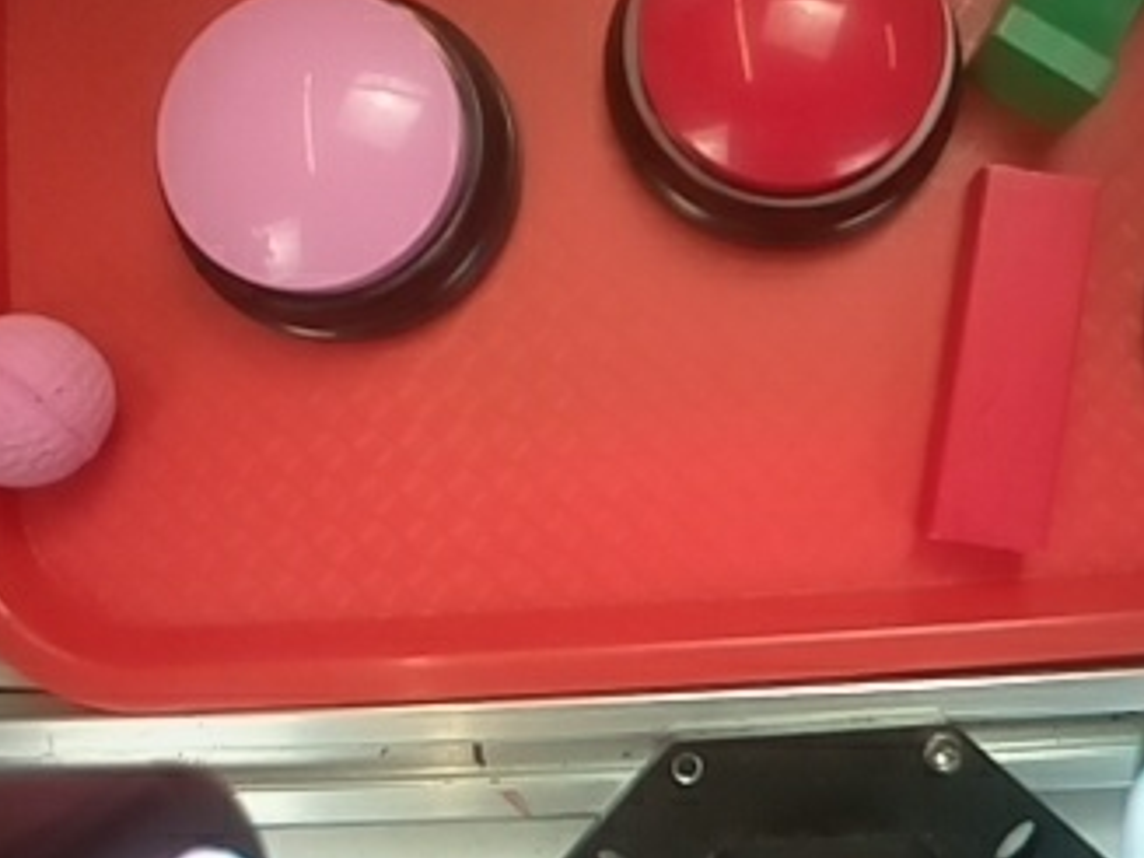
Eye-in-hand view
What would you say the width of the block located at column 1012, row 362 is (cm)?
About 3 centimetres.
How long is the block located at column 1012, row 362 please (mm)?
About 93 millimetres.
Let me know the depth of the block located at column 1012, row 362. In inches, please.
About 11 inches.
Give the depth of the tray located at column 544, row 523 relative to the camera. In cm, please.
About 29 centimetres.
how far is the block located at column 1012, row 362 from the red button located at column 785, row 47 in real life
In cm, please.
About 9 centimetres.
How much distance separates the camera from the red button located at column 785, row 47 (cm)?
About 26 centimetres.
